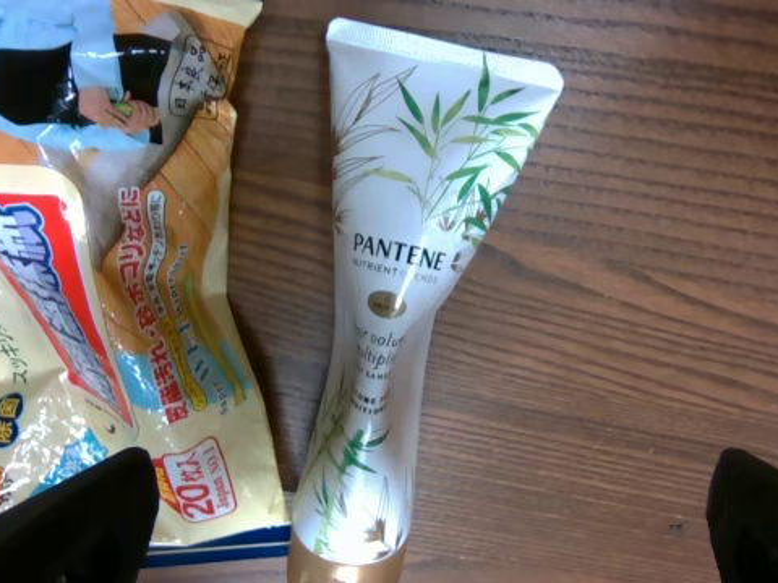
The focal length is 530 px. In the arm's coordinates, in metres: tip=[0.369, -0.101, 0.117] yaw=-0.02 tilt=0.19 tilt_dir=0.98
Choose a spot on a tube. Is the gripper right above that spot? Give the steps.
Tube: pixel (441, 104)
Going straight down, the gripper lands at: (396, 333)
Error right in the image ≈ 0.016 m
Error up in the image ≈ 0.068 m
Image right, in the arm's axes = (cos(yaw), sin(yaw)) = (cos(-0.02), sin(-0.02)) = (1.000, -0.020)
Image up, in the arm's axes = (-sin(yaw), cos(yaw)) = (0.020, 1.000)
Move = error right * image right + error up * image up = 0.016 * (1.000, -0.020) + 0.068 * (0.020, 1.000) = (0.017, 0.068) m
Target = tip + move = (0.369, -0.101) + (0.017, 0.068) = (0.386, -0.033) m
Length of the move = sqrt(0.017^2 + 0.068^2) = 0.070 m
Lined up (within 0.02 m)? 0.070 >= 0.02, so no
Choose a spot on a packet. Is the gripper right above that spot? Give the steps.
Packet: pixel (70, 112)
Going straight down, the gripper lands at: (396, 333)
Error right in the image ≈ -0.086 m
Error up in the image ≈ 0.065 m
Image right, in the arm's axes = (cos(yaw), sin(yaw)) = (cos(-0.02), sin(-0.02)) = (1.000, -0.020)
Image up, in the arm's axes = (-sin(yaw), cos(yaw)) = (0.020, 1.000)
Move = error right * image right + error up * image up = -0.086 * (1.000, -0.020) + 0.065 * (0.020, 1.000) = (-0.085, 0.067) m
Target = tip + move = (0.369, -0.101) + (-0.085, 0.067) = (0.284, -0.034) m
Length of the move = sqrt((-0.085)^2 + 0.067^2) = 0.108 m
Lined up (within 0.02 m)? 0.108 >= 0.02, so no
